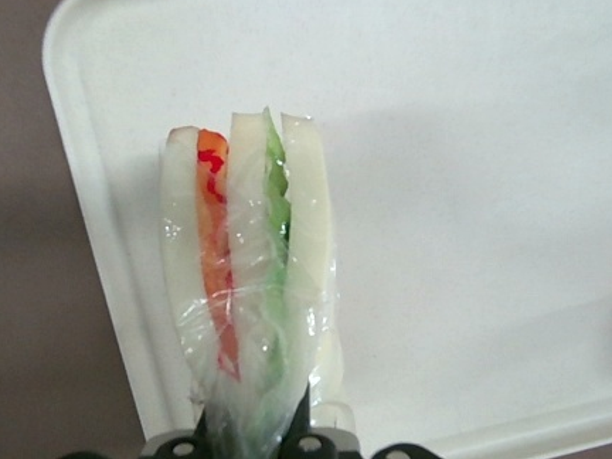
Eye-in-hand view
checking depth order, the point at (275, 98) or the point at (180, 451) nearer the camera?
In the comparison between the point at (275, 98) and the point at (180, 451), the closer to the camera is the point at (180, 451).
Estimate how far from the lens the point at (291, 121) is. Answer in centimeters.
From the lens, the point at (291, 121) is about 15.5 centimeters away.
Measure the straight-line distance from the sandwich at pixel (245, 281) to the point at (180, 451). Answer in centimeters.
As the crow flies, the sandwich at pixel (245, 281) to the point at (180, 451) is 3.9 centimeters.
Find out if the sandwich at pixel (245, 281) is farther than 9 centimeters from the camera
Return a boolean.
true
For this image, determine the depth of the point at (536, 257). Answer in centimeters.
The point at (536, 257) is at a depth of 27.9 centimeters.
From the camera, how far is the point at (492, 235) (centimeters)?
The z-distance from the camera to the point at (492, 235) is 27.5 centimeters.
